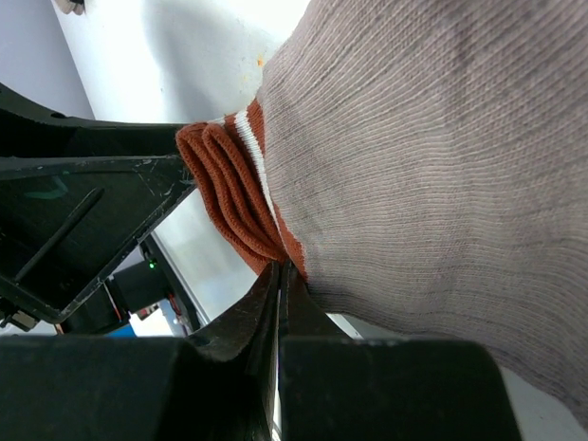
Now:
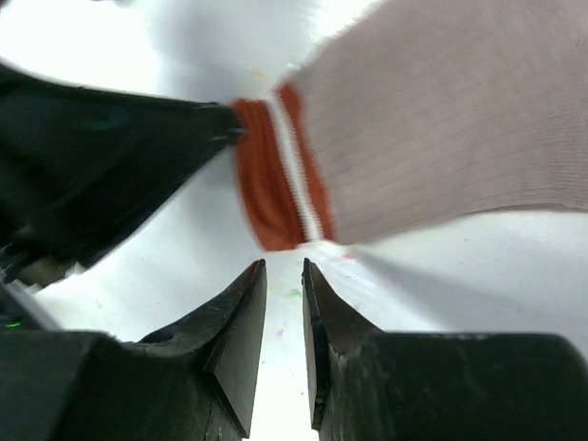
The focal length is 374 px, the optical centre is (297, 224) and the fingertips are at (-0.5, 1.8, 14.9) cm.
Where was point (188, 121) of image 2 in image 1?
[134, 179]
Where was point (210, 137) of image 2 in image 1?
[161, 191]
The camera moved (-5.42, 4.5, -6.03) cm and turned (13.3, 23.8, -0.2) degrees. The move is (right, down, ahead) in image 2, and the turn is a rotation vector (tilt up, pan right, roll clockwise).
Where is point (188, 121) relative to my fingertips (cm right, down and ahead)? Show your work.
Same point in image 1: (134, 179)
Lens distortion: small
Corrected for the turn = (134, 179) rotated by (-13.3, -23.8, 0.2) degrees = (-109, 266)
Disparity in x = -109 - 188 = -297 px
Pixels from centre = -109 - 297 = -406 px
Depth = (focal length * move right - pixels from centre * move ahead) / disparity = (374 * (-5.42) - (-406) * (-6.03)) / (-297) = (-2027.08 - 2448.18) / (-297) = -4475.26 / (-297) = 15.1 cm
Right of the camera = (x - centre x) * depth / focal length = (188 - 297) * 15.1 / 374 = -4.4 cm
Down from the camera = (y - centre y) * depth / focal length = (121 - 224) * 15.1 / 374 = -4.2 cm
From the fingertips = (right, down, depth) - fingertips = (-4.4, -4.2, 15.1) - (-0.5, 1.8, 14.9) = (-3.9, -6.0, 0.2) cm
Between the fingers? no
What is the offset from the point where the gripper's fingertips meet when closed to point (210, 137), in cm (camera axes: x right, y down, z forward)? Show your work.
Same point in image 1: (161, 191)
Lens distortion: small
Corrected for the turn = (161, 191) rotated by (-13.3, -23.8, 0.2) degrees = (-64, 282)
Disparity in x = -64 - 210 = -274 px
Pixels from centre = -64 - 297 = -361 px
Depth = (focal length * move right - pixels from centre * move ahead) / disparity = (374 * (-5.42) - (-361) * (-6.03)) / (-274) = (-2027.08 - 2176.83) / (-274) = -4203.91 / (-274) = 15.3 cm
Right of the camera = (x - centre x) * depth / focal length = (210 - 297) * 15.3 / 374 = -3.6 cm
Down from the camera = (y - centre y) * depth / focal length = (137 - 224) * 15.3 / 374 = -3.6 cm
From the fingertips = (right, down, depth) - fingertips = (-3.6, -3.6, 15.3) - (-0.5, 1.8, 14.9) = (-3.1, -5.4, 0.4) cm
Between the fingers? no
